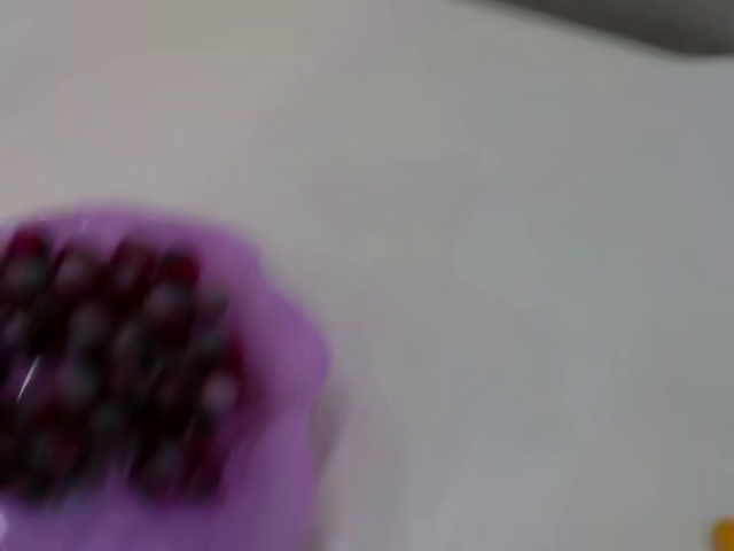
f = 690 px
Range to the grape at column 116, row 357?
295 mm

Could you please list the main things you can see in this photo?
Purple dish, dark red round fruit, pale surface, small orange object, grey object

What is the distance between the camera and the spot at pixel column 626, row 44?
499 mm

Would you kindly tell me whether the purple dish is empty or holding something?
Holding something

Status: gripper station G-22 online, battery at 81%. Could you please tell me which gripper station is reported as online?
G-22

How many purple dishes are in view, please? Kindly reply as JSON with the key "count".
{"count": 1}

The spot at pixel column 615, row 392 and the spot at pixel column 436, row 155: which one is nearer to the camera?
The spot at pixel column 615, row 392

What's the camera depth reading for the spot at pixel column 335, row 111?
465 mm

